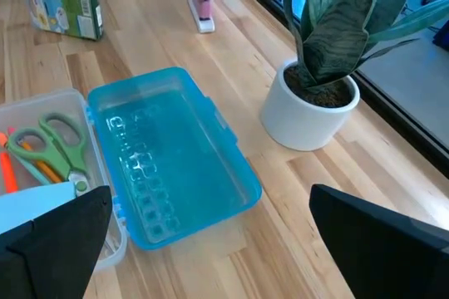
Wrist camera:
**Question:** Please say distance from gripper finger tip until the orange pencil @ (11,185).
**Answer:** roughly 25.8 centimeters

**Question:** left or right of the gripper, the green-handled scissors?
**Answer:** left

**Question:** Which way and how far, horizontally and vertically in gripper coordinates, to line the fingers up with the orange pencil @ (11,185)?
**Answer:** left 19.6 centimeters, down 7.6 centimeters

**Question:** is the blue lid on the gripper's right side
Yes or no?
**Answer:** no

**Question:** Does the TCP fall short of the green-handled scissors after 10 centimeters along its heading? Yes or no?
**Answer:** yes

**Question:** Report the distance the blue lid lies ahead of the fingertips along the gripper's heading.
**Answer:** roughly 17.8 centimeters

